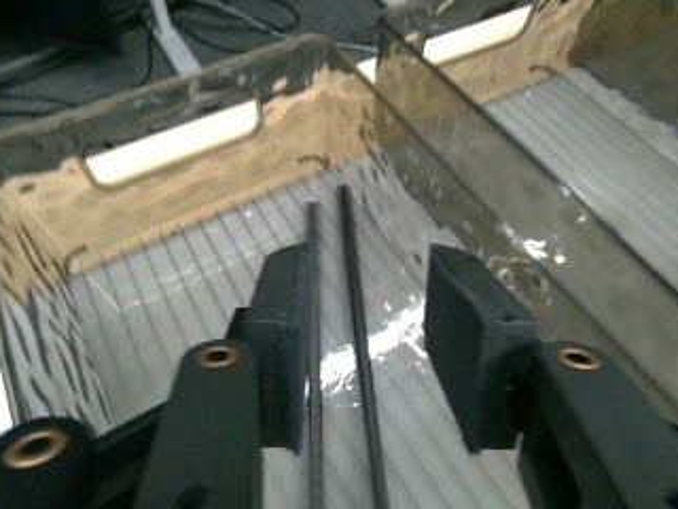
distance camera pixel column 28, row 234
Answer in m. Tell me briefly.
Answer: Close to 0.194 m.
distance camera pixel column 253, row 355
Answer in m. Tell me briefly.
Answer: Close to 0.069 m.
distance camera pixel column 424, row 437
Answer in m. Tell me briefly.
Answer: Close to 0.189 m.
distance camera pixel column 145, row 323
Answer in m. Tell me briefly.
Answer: Close to 0.210 m.
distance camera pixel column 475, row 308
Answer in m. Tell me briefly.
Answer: Close to 0.079 m.
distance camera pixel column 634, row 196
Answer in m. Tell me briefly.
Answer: Close to 0.262 m.
